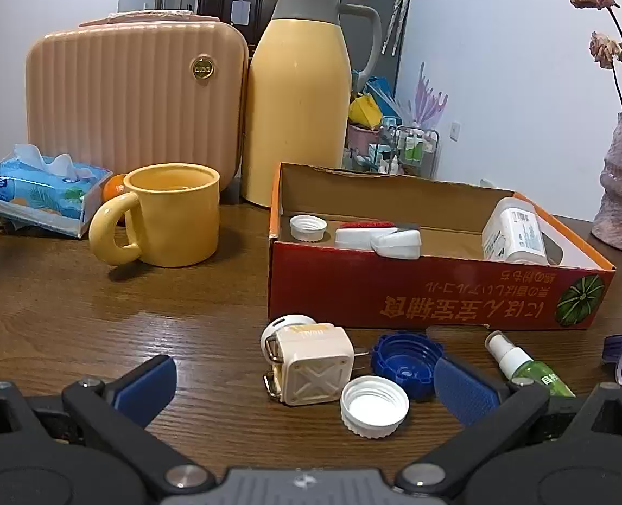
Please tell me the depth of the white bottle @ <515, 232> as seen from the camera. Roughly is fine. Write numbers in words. Thirty-two centimetres.
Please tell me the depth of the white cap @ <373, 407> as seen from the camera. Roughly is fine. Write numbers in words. Twenty-three centimetres.
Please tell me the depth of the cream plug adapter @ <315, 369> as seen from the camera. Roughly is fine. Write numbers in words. Twenty-three centimetres.
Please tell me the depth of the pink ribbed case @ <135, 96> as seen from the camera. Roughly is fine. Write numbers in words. Forty-four centimetres.
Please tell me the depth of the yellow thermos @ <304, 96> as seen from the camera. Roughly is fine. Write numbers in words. Forty-eight centimetres.
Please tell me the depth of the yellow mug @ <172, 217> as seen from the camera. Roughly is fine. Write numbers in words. Thirty-five centimetres.
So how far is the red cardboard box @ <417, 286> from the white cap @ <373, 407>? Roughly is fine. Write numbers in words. Eleven centimetres.
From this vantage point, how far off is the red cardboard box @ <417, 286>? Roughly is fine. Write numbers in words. Thirty centimetres.
